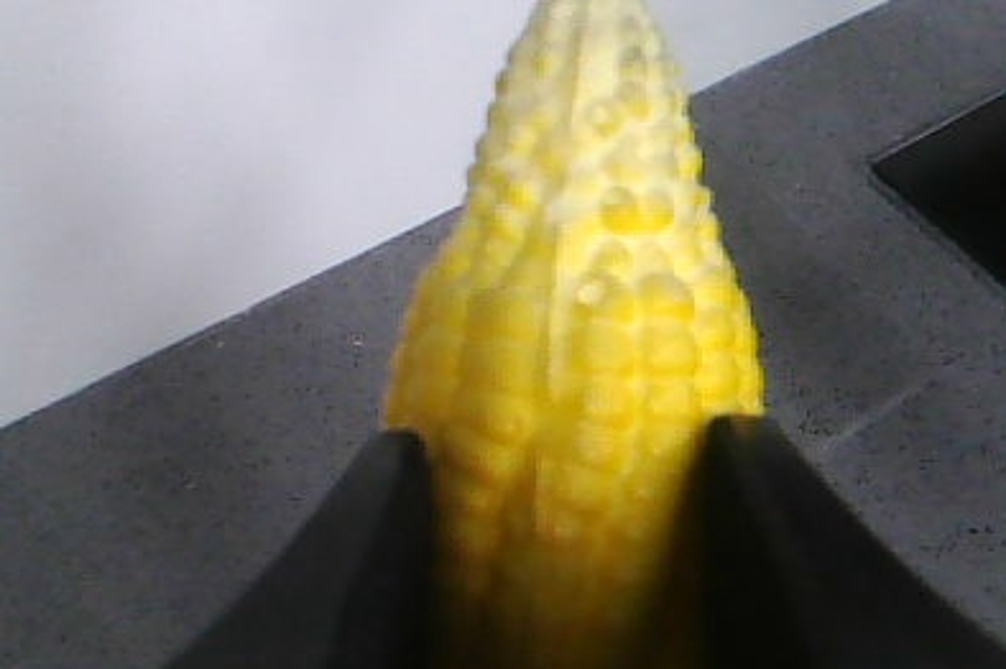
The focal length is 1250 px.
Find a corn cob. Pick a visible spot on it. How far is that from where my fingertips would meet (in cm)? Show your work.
Where the fingertips would meet: pixel (566, 506), depth ≈ 12.0 cm
Corn cob: pixel (578, 335), depth ≈ 11.0 cm
Ahead = object depth - fingertip depth = 11.0 - 12.0 = -1.0 cm
Right of the fingertips ≈ 0.1 cm
Down from the fingertips ≈ -1.8 cm
Straight-line distance = sqrt(ahead^2 + right^2 + down^2) = sqrt((-1.0)^2 + 0.1^2 + (-1.8)^2) = 2.1 cm
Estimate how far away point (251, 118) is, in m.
0.562
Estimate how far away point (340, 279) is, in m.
0.656
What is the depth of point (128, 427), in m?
0.596
